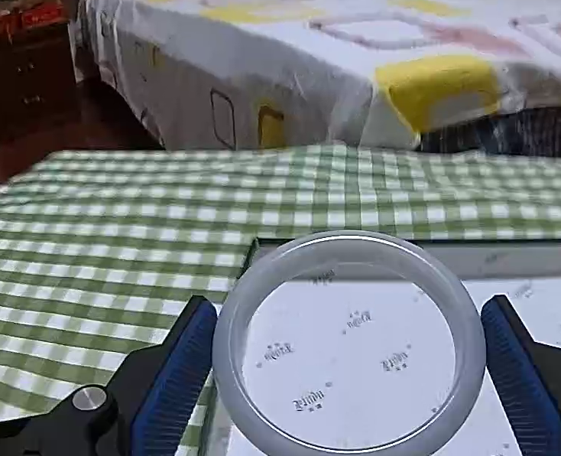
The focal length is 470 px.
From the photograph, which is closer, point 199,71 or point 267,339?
point 267,339

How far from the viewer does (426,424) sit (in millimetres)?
104

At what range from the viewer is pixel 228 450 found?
0.234 meters

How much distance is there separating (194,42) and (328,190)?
63.1 centimetres

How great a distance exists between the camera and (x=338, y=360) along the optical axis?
0.924 ft

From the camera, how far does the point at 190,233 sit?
15.85 inches

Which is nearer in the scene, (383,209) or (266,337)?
(266,337)

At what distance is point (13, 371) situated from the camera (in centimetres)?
27.9

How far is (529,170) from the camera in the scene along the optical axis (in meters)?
0.499

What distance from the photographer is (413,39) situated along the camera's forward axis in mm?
684

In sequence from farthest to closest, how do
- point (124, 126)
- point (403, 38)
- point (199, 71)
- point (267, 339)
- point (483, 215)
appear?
point (124, 126) → point (199, 71) → point (403, 38) → point (483, 215) → point (267, 339)

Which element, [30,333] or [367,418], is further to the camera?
[30,333]

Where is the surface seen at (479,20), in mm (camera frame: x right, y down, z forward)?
(430, -456, 896)

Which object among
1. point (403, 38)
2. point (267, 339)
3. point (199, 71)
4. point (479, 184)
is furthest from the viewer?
point (199, 71)

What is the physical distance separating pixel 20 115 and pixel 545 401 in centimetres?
221.9

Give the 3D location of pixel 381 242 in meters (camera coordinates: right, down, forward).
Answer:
(0.028, 0.004, 0.132)

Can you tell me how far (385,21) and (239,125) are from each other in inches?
13.23

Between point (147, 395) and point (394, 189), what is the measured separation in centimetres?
39.4

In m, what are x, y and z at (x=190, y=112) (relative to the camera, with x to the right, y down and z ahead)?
(-0.206, -0.253, 1.025)

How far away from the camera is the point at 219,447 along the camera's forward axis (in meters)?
0.226

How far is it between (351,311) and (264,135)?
1.631 ft

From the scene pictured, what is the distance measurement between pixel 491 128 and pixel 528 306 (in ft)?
1.335

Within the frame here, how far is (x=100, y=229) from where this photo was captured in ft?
1.352
